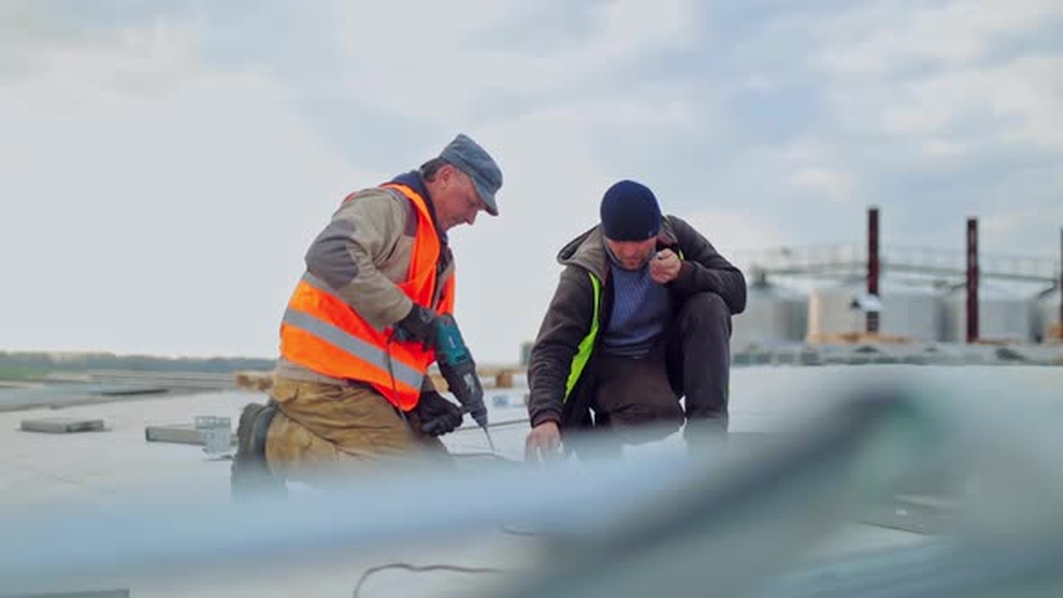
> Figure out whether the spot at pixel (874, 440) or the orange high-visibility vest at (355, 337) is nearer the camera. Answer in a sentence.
The spot at pixel (874, 440) is closest.
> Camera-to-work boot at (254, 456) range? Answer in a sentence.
That's 13.4 feet.
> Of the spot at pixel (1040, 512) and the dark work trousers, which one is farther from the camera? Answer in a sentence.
The dark work trousers sit farther back.
